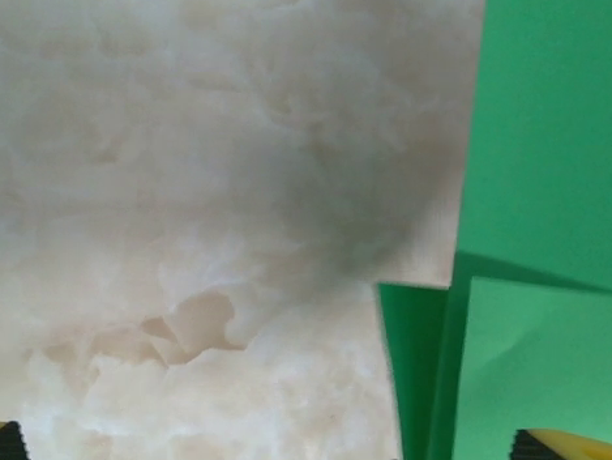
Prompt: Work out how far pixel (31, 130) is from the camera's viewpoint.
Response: Depth: 18.4 cm.

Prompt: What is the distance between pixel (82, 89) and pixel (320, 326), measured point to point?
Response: Roughly 14.4 cm in a straight line.

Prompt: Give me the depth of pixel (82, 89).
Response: Roughly 19.6 cm from the viewpoint.

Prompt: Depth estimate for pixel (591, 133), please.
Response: Close to 16.5 cm.

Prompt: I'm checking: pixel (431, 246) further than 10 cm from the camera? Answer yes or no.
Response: Yes

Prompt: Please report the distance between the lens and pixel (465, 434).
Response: It's about 14.2 cm away.

